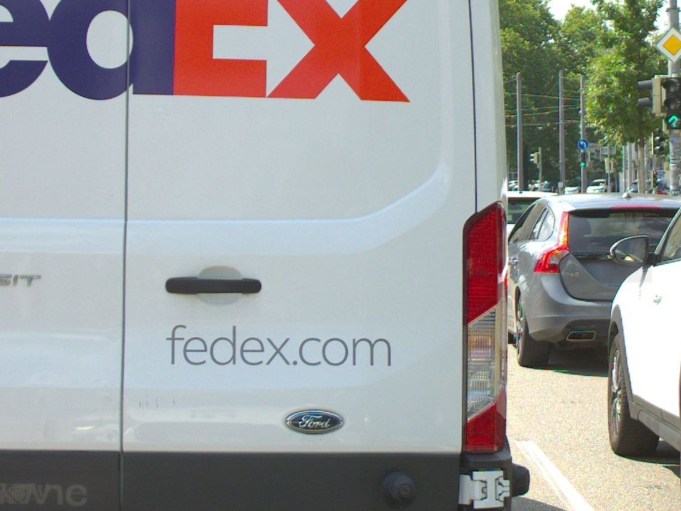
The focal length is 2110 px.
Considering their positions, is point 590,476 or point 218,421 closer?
point 218,421

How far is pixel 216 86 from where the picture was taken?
5277 millimetres

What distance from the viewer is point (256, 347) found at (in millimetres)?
5221

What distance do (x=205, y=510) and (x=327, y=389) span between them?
0.42 m

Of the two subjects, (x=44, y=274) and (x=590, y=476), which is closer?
(x=44, y=274)

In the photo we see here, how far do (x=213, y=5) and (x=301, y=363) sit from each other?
91cm

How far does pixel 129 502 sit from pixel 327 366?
1.93 ft

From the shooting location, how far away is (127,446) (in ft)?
17.1

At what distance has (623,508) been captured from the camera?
10268mm

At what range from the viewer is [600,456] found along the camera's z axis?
12.2 metres

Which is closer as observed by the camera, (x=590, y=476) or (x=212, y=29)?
(x=212, y=29)

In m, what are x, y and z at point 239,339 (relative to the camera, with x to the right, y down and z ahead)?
(-0.25, 0.21, 5.22)

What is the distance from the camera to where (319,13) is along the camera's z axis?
527 cm

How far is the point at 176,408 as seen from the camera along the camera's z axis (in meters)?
5.19

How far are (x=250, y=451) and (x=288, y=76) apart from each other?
931mm

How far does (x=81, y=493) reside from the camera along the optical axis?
17.0ft

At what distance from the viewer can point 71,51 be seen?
17.3 ft

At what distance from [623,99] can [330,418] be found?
36.5 metres

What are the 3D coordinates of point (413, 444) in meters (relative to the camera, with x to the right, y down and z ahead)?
(0.18, 0.46, 5.21)

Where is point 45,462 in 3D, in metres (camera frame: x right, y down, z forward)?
(-0.73, 0.51, 5.21)

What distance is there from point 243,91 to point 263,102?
2.2 inches
